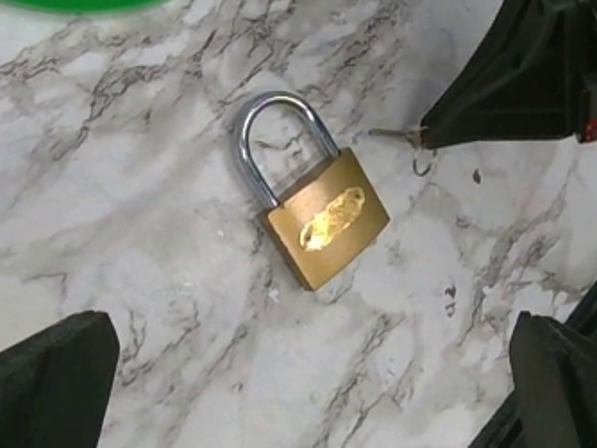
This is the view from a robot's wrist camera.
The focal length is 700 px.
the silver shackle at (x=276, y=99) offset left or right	left 2.8 cm
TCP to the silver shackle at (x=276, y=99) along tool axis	21.1 cm
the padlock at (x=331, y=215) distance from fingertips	23.1 cm
